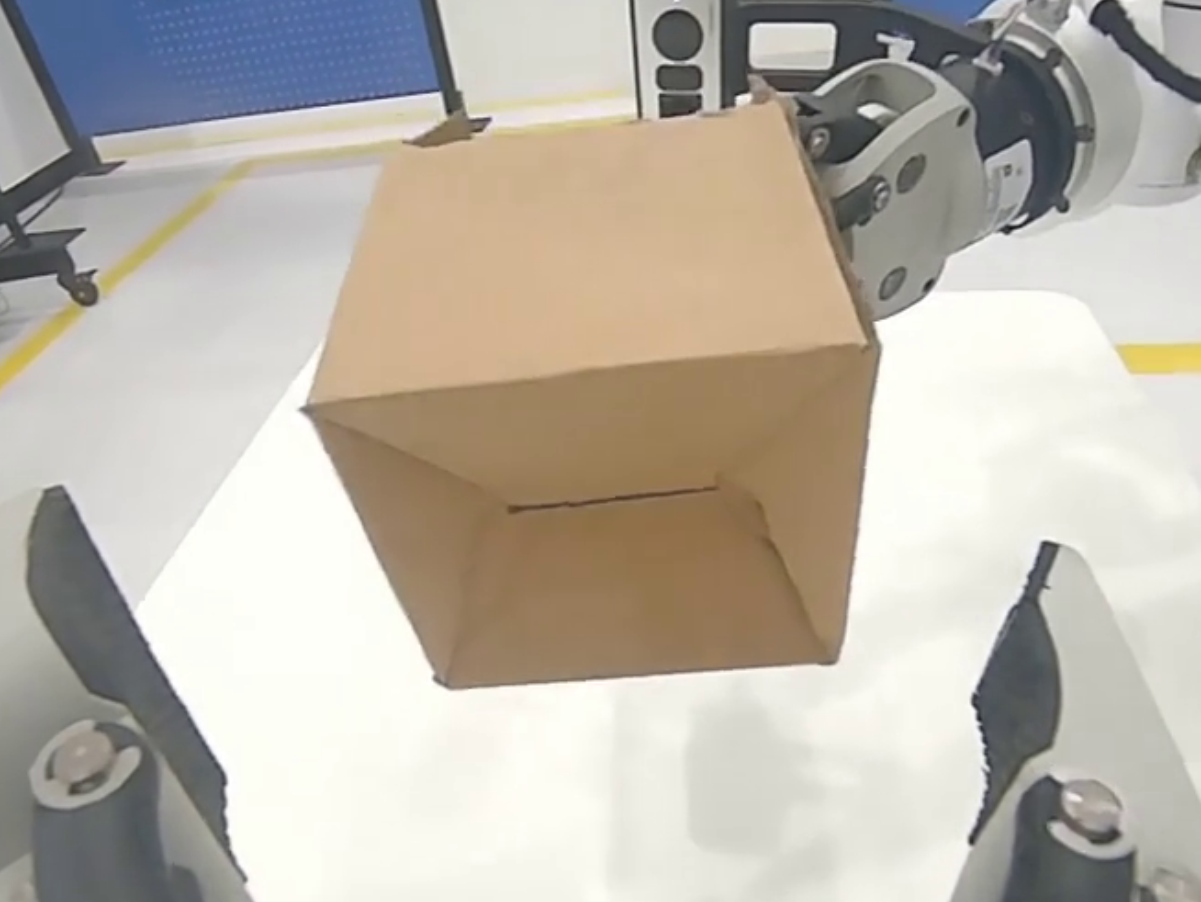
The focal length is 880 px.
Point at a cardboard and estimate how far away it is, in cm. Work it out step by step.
Pixel: (592, 394)
Opposite edges: (311, 417), (875, 378)
Span in the image = √((875 - 311)² + (417 - 378)²) = 565 px
True span ≈ 8.2 cm
Distance from the camera = focal length · true span / span in the image = 880 · 8.2 / 565 = 12.8 cm
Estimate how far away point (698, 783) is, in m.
0.377
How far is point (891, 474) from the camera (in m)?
0.522
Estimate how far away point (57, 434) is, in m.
1.873
